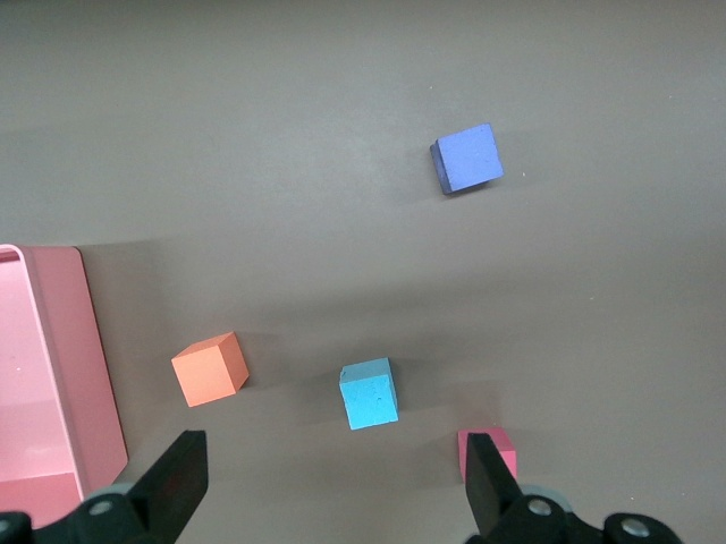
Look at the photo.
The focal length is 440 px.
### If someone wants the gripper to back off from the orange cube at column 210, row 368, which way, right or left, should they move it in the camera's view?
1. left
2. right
2

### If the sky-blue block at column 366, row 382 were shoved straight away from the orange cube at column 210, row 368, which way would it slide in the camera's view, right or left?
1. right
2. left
1

